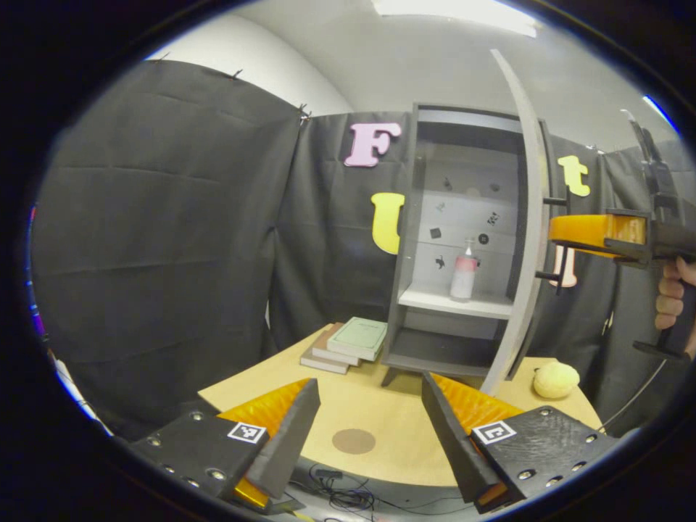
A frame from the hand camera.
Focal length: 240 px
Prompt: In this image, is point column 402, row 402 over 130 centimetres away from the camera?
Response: No.

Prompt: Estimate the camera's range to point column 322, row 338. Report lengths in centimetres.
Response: Around 90.8 centimetres.

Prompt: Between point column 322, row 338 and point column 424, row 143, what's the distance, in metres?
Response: Around 0.989 metres.

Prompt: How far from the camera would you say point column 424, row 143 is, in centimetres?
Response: Around 77.1 centimetres.

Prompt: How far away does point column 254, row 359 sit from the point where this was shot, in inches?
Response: Around 47.0 inches.

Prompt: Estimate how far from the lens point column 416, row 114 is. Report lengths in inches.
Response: Around 23.0 inches.

